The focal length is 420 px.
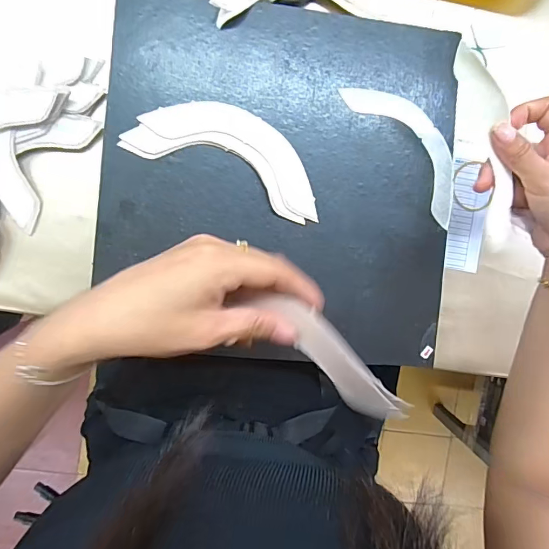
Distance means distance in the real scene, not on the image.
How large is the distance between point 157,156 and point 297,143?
11.9cm

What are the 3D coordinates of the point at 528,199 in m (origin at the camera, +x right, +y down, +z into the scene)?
(0.193, -0.057, 0.307)

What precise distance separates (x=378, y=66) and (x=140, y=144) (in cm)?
21.6

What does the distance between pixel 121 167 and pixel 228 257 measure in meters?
0.177

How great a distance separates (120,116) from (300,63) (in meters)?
0.159

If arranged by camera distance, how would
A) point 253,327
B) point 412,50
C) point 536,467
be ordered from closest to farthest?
point 253,327, point 536,467, point 412,50

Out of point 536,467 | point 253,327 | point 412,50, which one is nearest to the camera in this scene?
point 253,327

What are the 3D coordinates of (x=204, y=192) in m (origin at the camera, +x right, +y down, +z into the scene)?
(-0.059, -0.071, 0.360)

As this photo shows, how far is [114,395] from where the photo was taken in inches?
16.04

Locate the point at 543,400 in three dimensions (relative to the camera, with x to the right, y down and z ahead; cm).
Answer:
(21.3, 9.8, 32.7)

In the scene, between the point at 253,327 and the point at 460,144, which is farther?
the point at 460,144

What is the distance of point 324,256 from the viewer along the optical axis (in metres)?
0.370

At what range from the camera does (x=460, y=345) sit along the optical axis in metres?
0.408

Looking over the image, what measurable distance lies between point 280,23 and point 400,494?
1.219 m

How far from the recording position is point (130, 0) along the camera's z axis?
335mm

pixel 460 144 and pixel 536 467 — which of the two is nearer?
pixel 536 467

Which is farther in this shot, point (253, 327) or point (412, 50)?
point (412, 50)

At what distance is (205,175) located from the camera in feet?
1.173

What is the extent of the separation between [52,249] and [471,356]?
40.6 centimetres

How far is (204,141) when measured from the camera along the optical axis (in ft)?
1.159

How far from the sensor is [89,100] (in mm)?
359

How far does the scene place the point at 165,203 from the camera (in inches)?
14.12

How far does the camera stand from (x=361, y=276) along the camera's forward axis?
0.374 metres
